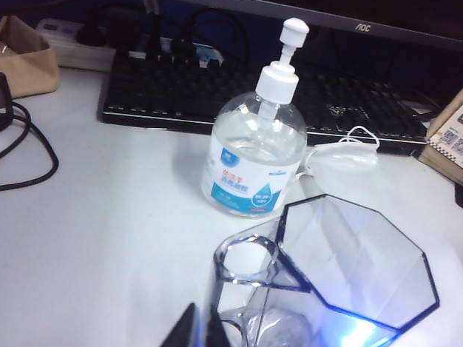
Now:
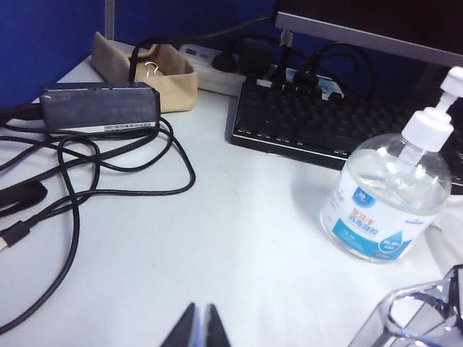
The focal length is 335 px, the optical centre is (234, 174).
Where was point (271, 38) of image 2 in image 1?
[135, 6]
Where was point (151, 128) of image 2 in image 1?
[2, 115]
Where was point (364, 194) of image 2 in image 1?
[229, 154]
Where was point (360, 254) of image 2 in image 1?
[239, 212]
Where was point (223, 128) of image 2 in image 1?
[95, 107]
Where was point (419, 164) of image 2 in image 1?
[276, 118]
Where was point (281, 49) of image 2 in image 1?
[150, 18]
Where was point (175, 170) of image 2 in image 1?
[34, 158]
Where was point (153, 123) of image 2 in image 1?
[3, 110]
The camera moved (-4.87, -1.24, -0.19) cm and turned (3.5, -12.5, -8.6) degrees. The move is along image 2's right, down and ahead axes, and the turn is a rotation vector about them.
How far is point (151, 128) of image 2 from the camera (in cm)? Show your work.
In image 1: (2, 115)
Lens distortion: small
Without the rotation = (2, 115) rotated by (-3.5, 12.5, 8.6) degrees = (107, 116)
Parallax in x = 107 - 151 = -44 px
Pixels from centre = 107 - 234 = -127 px
Depth = (focal length × move right - pixels from centre × move ahead) / parallax = (335 × (-4.87) - (-127) × (-0.19)) / (-44) = (-1631.45 - 24.13) / (-44) = -1655.58 / (-44) = 37.6 cm
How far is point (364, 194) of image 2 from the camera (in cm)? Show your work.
In image 1: (229, 154)
Lens distortion: small
Without the rotation = (229, 154) rotated by (-3.5, 12.5, 8.6) degrees = (304, 179)
Parallax in x = 304 - 364 = -60 px
Pixels from centre = 304 - 234 = 70 px
Depth = (focal length × move right - pixels from centre × move ahead) / parallax = (335 × (-4.87) - 70 × (-0.19)) / (-60) = (-1631.45 - (-13.3)) / (-60) = -1618.15 / (-60) = 27.0 cm
